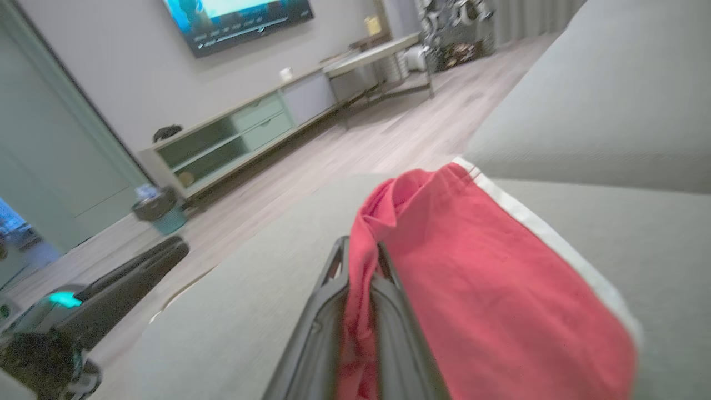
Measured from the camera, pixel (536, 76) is 67.7 cm away.
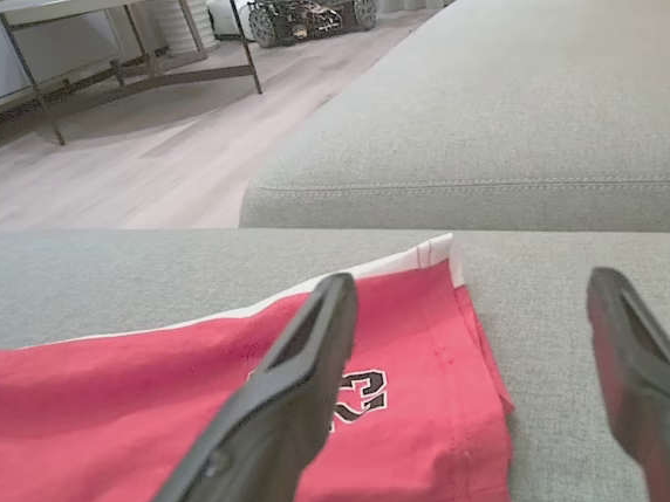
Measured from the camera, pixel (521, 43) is 78.6 cm away.
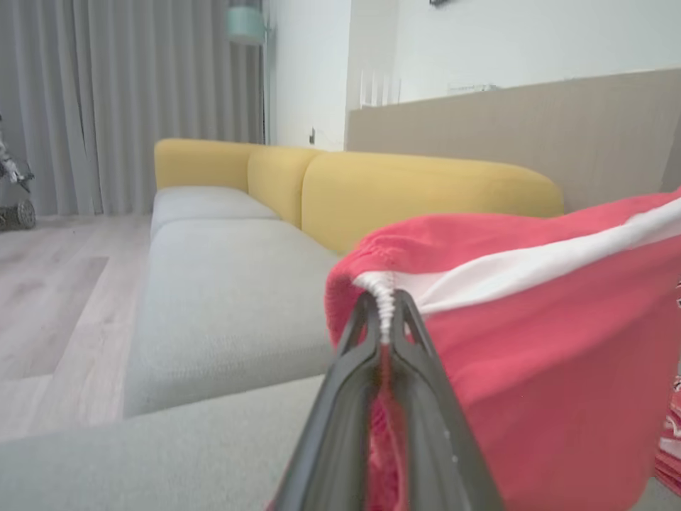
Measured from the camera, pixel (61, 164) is 307.2 cm away.
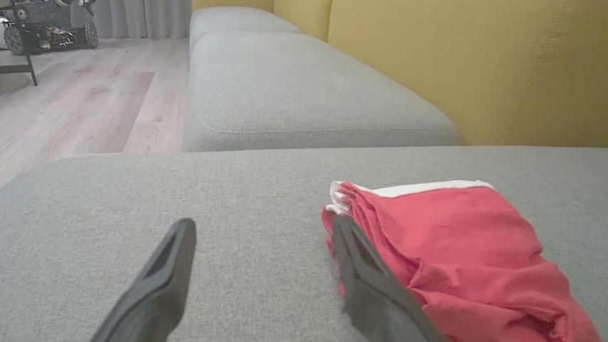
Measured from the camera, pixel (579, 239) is 33.8 cm away.
